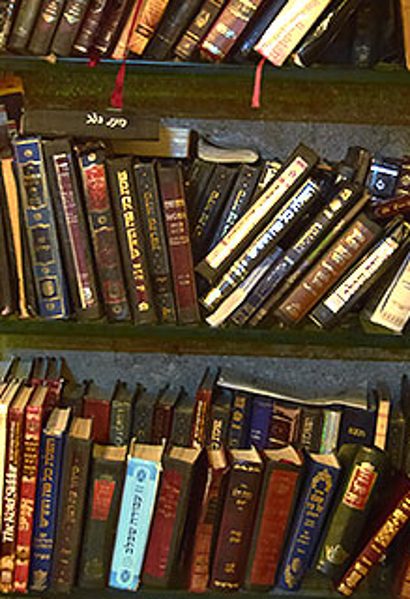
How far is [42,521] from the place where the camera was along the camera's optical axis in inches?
80.3

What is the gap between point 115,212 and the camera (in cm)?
200

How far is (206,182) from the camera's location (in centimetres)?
204

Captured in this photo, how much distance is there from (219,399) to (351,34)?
2.34ft

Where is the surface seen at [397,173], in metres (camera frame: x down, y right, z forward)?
(-0.23, 0.35, 2.04)

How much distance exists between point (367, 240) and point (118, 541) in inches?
27.8

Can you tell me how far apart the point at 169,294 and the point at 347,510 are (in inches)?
19.7

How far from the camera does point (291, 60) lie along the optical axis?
76.6 inches

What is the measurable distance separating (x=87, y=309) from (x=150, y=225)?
0.19 meters

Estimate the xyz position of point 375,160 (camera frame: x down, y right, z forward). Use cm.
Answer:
(-25, 31, 204)

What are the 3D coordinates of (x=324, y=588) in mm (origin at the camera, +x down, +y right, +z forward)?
(531, 220, 2073)

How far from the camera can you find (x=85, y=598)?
6.72 feet

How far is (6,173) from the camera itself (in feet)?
6.48

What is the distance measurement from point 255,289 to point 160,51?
0.45 metres

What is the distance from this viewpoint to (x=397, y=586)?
2.03 m

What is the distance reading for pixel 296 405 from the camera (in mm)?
2111

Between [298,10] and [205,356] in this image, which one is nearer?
[298,10]

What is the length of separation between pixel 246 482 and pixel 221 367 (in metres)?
0.34

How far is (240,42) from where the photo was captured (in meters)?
1.94

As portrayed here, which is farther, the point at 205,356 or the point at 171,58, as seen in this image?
the point at 205,356
